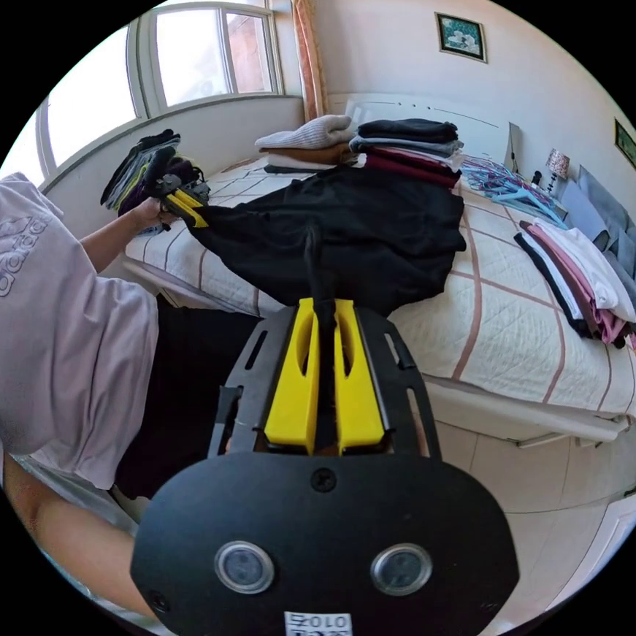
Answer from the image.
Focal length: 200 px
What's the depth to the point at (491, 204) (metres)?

~0.488 metres

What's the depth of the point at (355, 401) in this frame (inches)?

~2.7 inches

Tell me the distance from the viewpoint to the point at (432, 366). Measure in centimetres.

~27.2 centimetres

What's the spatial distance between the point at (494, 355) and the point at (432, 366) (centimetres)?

~9.9 centimetres

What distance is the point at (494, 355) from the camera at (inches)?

~8.9 inches

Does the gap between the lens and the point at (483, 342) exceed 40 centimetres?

no

